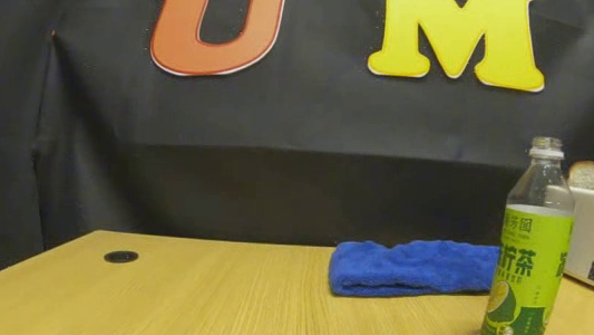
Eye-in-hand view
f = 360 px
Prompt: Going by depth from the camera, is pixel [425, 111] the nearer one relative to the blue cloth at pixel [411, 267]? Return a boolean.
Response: false

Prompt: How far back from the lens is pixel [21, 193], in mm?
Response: Estimated at 594 millimeters.

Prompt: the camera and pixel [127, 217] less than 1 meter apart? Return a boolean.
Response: true

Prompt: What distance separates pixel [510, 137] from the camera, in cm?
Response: Close to 54.9 centimeters.

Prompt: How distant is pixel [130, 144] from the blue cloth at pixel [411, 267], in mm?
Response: Estimated: 557 millimeters.

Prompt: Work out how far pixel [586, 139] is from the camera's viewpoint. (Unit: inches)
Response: Roughly 20.4 inches from the viewpoint.

